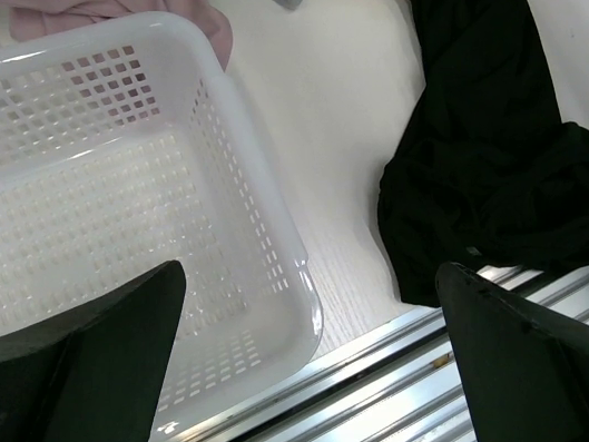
Operator: Would the black cloth at (497, 160) appear on the left or right if this photo were shown mirrored?
Robot: left
Operator: If you covered the half of the photo that doesn't show the part of the black cloth at (497, 160), which half would stay visible, right or left?
Robot: right
